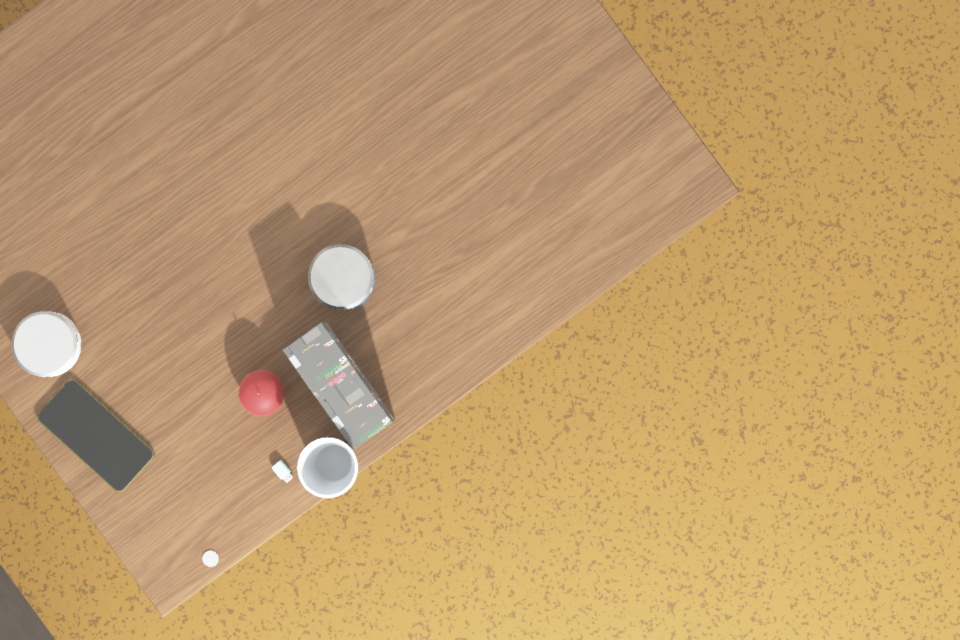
Compute the depth of the can at x=341, y=277 in camera coordinates. Reply in plain English.
I'd estimate 258 cm.
Compute the depth of pixel x=475, y=504 in camera coordinates. Reply in plain English.
I'd estimate 323 cm.
Compute the depth of pixel x=325, y=373 in camera coordinates. Reply in plain English.
I'd estimate 252 cm.
Compute the depth of the cup at x=327, y=467 in camera coordinates. Reply in plain English.
I'd estimate 261 cm.
Compute the depth of pixel x=354, y=366 in camera coordinates. Reply in plain English.
I'd estimate 255 cm.
Compute the depth of the phone at x=96, y=435 in camera coordinates. Reply in plain English.
I'd estimate 261 cm.
Depth order question: does pixel x=339, y=469 come after pixel x=391, y=459 going away from the camera?
Nope
I need the actual distance from the cup at x=327, y=467 to pixel x=302, y=59, not the on-screen one. Reply in plain English.
roughly 54 cm
